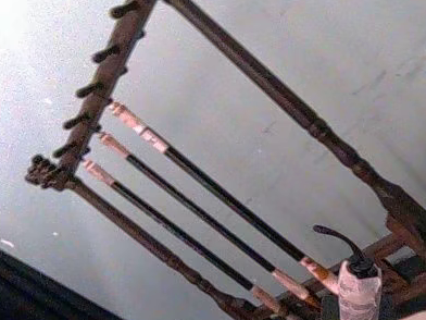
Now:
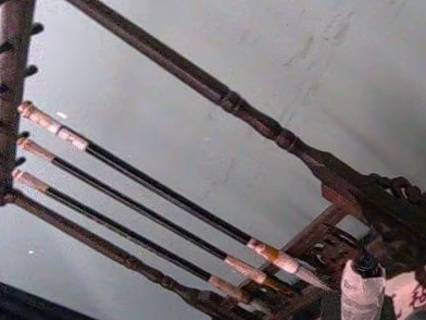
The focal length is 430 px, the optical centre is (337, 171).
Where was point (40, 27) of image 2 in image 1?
[143, 34]
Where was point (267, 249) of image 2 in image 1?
[318, 269]
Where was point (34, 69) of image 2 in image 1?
[125, 69]
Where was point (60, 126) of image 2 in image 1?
[145, 127]
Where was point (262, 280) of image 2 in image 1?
[304, 297]
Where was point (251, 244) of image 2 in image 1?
[304, 261]
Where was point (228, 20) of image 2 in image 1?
[308, 45]
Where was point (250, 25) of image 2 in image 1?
[327, 52]
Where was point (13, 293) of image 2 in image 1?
[29, 271]
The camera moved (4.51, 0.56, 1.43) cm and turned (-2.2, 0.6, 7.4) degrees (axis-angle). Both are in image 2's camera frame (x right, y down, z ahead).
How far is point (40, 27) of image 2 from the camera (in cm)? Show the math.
In image 1: (143, 34)
Lens distortion: small
With the camera's turn undone = (143, 34) rotated by (2.2, -0.6, -7.4) degrees = (118, 42)
Parallax in x = 118 - 40 = 78 px
Pixels from centre = 118 - 337 = -219 px
Depth = (focal length * move right - pixels from centre * move ahead) / parallax = (430 * 4.51 - (-219) * 1.43) / 78 = (1939.3 - (-313.17)) / 78 = 2252.47 / 78 = 28.9 cm
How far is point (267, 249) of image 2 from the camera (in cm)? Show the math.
In image 1: (318, 269)
Lens distortion: small
With the camera's turn undone = (318, 269) rotated by (2.2, -0.6, -7.4) degrees = (325, 254)
Parallax in x = 325 - 267 = 58 px
Pixels from centre = 325 - 337 = -12 px
Depth = (focal length * move right - pixels from centre * move ahead) / parallax = (430 * 4.51 - (-12) * 1.43) / 58 = (1939.3 - (-17.16)) / 58 = 1956.46 / 58 = 33.7 cm
